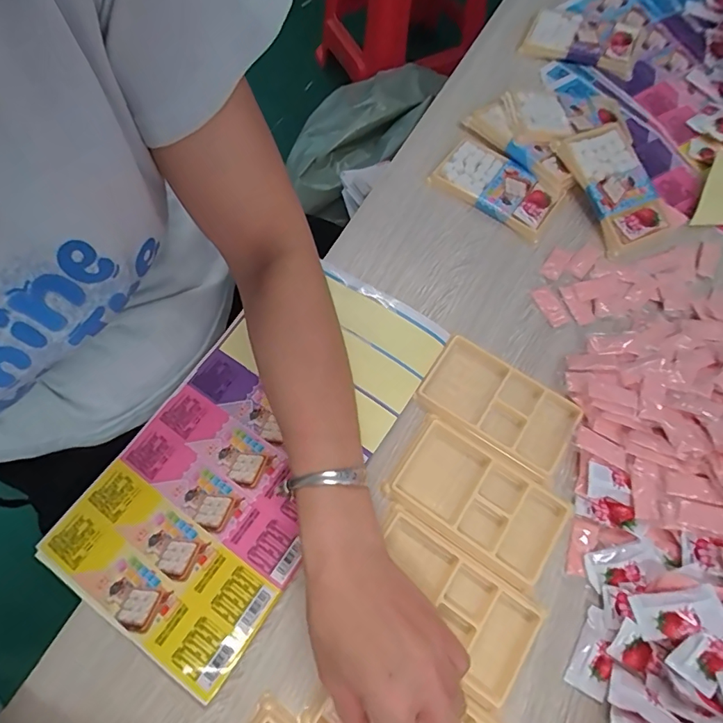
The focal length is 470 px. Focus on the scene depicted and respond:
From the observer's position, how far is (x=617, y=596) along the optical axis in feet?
1.135

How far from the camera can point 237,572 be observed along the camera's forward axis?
1.131 ft

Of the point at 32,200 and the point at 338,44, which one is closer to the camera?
the point at 32,200

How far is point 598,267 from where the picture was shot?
0.480 meters

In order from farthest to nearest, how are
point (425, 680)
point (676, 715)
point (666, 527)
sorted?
point (666, 527) > point (676, 715) > point (425, 680)

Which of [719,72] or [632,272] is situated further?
[719,72]

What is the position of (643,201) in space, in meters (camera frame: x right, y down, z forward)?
(0.296, -0.168, 0.491)

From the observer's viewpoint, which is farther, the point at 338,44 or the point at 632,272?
the point at 338,44

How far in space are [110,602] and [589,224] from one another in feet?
1.829

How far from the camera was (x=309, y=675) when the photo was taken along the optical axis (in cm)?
33.0

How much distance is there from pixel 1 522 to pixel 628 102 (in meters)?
1.350

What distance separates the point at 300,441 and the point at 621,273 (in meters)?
0.375

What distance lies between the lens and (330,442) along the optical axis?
30.6 cm

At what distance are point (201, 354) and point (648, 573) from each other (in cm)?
40.8

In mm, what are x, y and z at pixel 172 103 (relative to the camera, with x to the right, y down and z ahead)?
(-94, -128, 232)

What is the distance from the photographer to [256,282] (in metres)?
0.312

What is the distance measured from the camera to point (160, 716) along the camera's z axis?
31.8cm

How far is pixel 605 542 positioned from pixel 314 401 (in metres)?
0.257

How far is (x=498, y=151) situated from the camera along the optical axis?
1.680 ft

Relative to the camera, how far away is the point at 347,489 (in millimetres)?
297

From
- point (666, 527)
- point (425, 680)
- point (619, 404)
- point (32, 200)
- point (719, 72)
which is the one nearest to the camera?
point (32, 200)

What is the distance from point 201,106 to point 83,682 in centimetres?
38.0

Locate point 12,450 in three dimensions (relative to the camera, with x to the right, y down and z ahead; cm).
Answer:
(-29.0, 7.3, 38.7)
